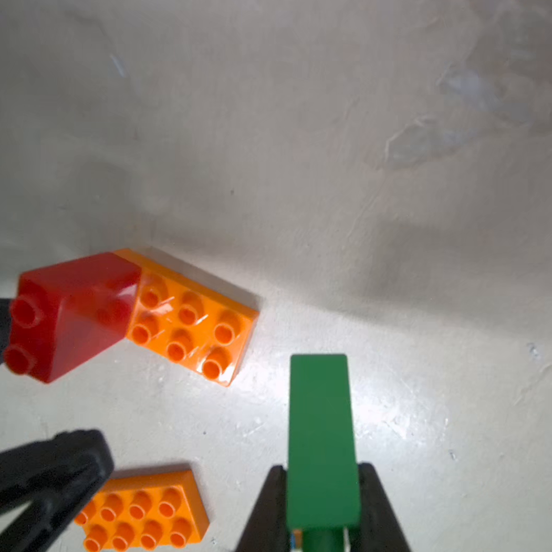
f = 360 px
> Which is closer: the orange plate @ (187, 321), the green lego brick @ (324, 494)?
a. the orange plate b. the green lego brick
b. the green lego brick
